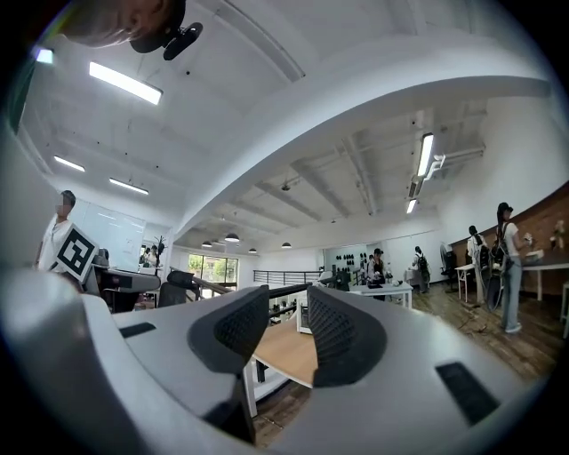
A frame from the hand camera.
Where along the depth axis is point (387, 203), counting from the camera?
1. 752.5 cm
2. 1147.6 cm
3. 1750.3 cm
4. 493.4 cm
4
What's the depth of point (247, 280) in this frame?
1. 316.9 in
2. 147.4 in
1
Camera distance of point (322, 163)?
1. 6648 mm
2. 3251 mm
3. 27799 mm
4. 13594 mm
2
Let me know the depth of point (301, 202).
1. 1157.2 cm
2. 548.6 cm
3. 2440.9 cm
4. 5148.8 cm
2
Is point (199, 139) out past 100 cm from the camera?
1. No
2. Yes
2
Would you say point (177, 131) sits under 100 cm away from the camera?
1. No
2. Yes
1
